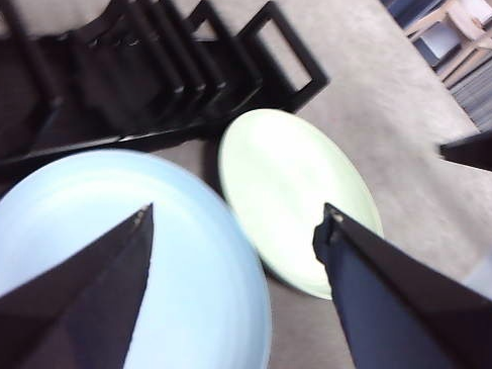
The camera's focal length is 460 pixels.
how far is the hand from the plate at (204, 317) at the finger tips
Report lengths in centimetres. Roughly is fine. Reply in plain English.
The plate at (204, 317) is 23 centimeters away.
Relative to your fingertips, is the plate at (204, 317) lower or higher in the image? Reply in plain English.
In the image, the plate at (204, 317) appears lower than the fingertips.
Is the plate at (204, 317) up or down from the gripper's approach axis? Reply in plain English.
Move the gripper down.
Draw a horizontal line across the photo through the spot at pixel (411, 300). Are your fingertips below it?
No.
